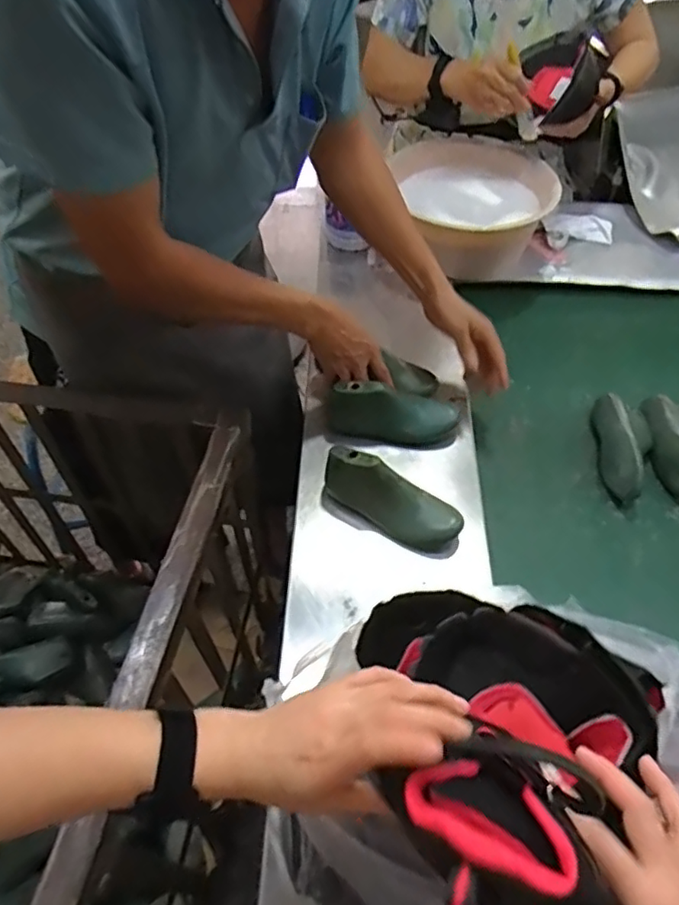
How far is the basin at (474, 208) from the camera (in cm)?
110.4
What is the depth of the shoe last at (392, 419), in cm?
86.2
